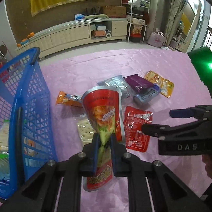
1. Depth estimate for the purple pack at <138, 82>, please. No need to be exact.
approximately 9 inches
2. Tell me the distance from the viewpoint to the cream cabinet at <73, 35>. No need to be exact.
approximately 43 inches
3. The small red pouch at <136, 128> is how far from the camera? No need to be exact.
approximately 7 inches
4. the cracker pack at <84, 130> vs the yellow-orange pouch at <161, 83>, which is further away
the yellow-orange pouch
